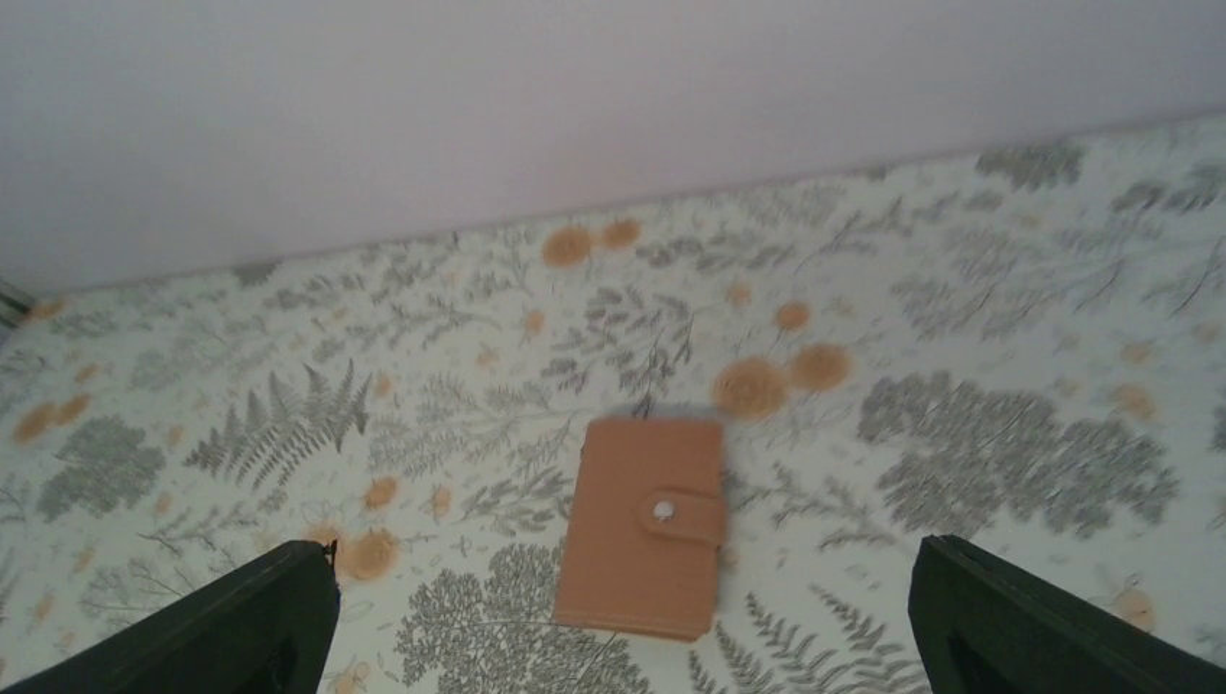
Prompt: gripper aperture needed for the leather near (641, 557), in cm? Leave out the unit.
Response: 7.9

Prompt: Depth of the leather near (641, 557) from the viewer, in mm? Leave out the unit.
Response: 296

